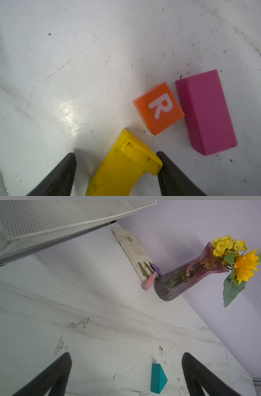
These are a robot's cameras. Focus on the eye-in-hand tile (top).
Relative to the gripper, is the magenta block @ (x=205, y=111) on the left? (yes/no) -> No
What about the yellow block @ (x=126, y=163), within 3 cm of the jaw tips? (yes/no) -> Yes
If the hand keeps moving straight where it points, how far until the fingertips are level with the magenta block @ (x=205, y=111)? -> About 1.0 cm.
